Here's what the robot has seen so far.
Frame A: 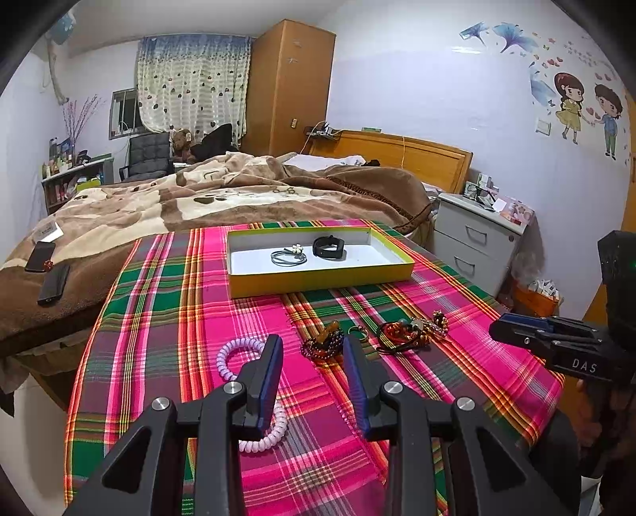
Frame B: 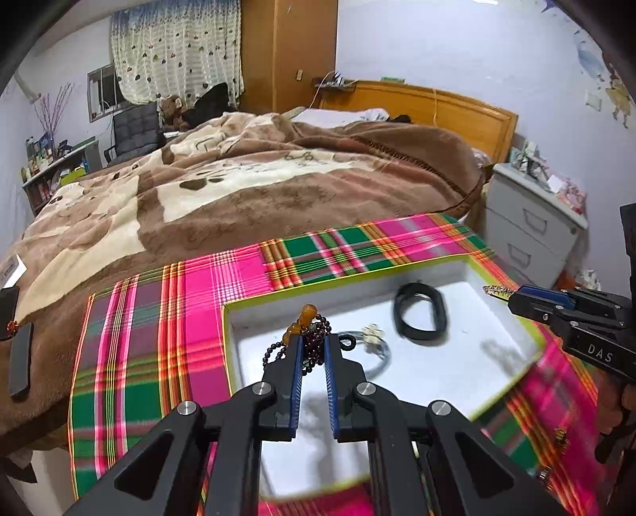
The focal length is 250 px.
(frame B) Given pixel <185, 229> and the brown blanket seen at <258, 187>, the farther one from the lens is the brown blanket seen at <258, 187>.
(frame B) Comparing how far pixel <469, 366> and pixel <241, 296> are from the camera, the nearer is pixel <469, 366>.
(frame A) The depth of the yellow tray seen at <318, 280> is 0.321 meters.
